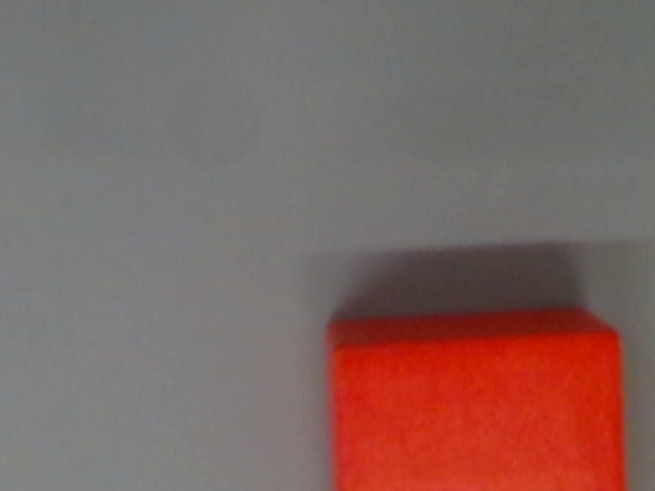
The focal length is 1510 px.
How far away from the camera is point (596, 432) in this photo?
244 mm

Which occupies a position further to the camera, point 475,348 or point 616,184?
point 616,184

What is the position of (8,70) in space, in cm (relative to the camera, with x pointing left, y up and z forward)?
(5.4, 2.9, 25.1)

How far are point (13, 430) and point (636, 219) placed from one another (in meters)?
0.11

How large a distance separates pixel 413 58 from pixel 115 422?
0.263 ft

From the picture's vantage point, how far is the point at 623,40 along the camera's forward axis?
25.8 centimetres

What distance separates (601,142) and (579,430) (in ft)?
0.16

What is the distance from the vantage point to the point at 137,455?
0.26 meters

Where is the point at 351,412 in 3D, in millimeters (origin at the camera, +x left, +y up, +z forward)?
(-4, -26, 242)

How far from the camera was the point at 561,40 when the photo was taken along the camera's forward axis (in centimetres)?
25.8

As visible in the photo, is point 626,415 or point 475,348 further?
point 626,415

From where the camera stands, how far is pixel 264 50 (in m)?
0.25

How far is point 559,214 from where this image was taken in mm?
261

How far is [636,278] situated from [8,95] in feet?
0.36

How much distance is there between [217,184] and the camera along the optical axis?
256mm

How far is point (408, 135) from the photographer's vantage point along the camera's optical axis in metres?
0.26

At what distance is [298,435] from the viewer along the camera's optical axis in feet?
0.86

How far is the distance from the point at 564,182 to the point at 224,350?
2.55 inches

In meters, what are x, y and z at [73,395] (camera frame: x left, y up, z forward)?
(0.043, -0.026, 0.258)

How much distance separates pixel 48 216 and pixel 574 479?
0.10 meters

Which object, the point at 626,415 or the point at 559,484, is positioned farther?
the point at 626,415
